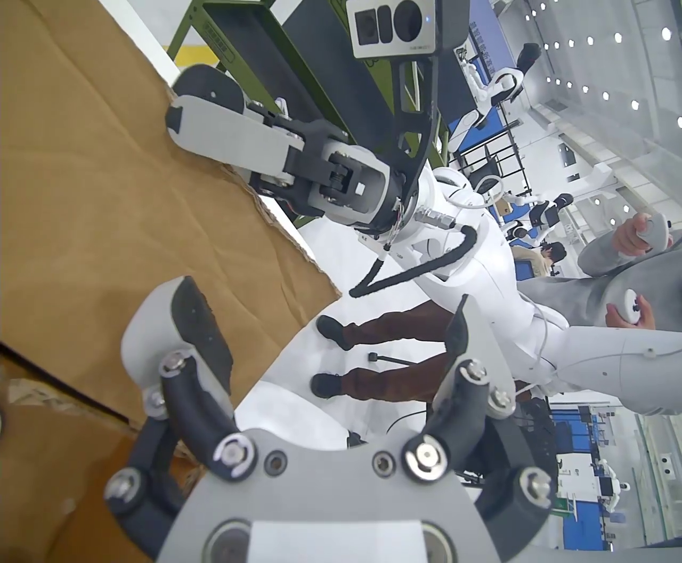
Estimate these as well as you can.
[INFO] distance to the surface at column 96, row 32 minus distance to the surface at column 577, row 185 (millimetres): -4063
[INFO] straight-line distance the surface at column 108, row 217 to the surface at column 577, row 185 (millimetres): 6191
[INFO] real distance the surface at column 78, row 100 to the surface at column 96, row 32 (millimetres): 27
